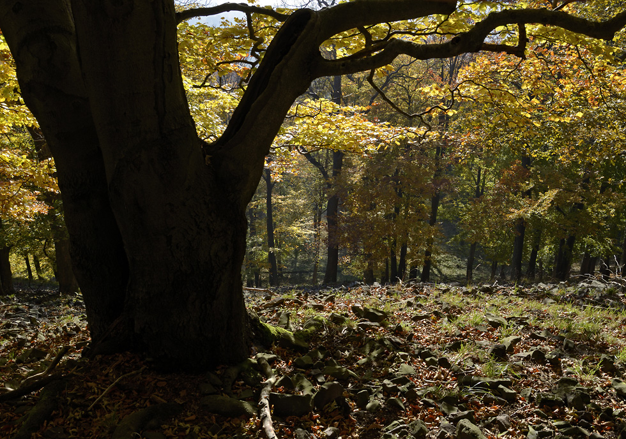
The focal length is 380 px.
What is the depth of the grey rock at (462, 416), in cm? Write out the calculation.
Opposite edges: (448, 416), (474, 416)
True size ~ 19.0 cm
Size in pixels = 474 - 448 = 26 px
Depth = focal length * true size / size in pixels = 380 * 19.0 / 26 = 277.7 cm
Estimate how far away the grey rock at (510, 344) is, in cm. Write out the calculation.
Opposite edges: (501, 340), (520, 340)
True size ~ 19.6 cm
Size in pixels = 520 - 501 = 19 px
Depth = focal length * true size / size in pixels = 380 * 19.6 / 19 = 392.0 cm
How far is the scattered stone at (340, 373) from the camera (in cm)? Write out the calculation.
Opposite edges: (324, 366), (355, 378)
True size ~ 29.6 cm
Size in pixels = sqrt((355 - 324)**2 + (378 - 366)**2) = 33 px
Depth = focal length * true size / size in pixels = 380 * 29.6 / 33 = 340.8 cm
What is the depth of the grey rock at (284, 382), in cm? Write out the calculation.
Opposite edges: (274, 384), (293, 384)
True size ~ 15.6 cm
Size in pixels = 293 - 274 = 19 px
Depth = focal length * true size / size in pixels = 380 * 15.6 / 19 = 312.0 cm
